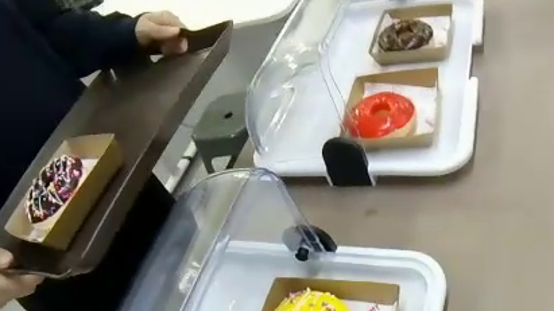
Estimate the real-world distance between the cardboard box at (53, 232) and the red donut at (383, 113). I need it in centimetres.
43.9 centimetres or so.
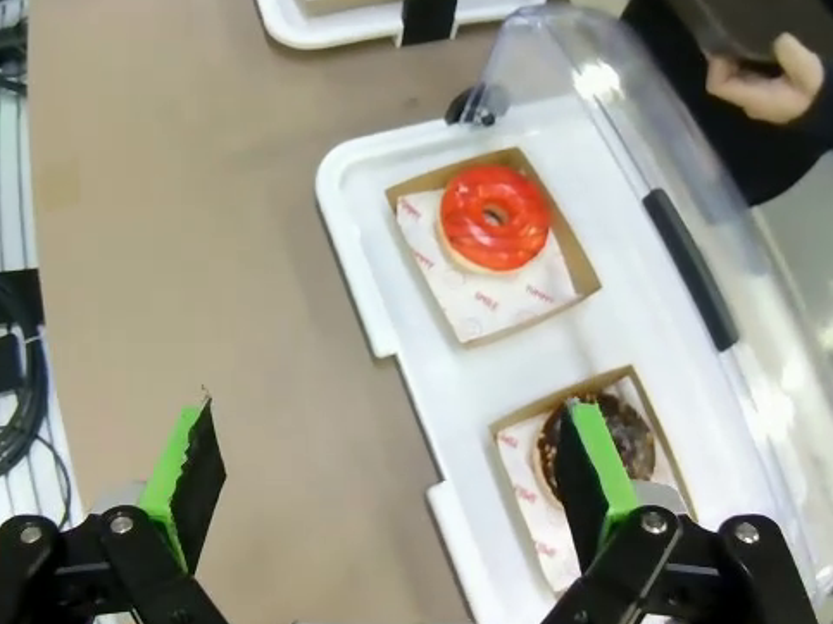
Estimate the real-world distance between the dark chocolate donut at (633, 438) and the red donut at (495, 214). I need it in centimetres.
21.1 centimetres or so.
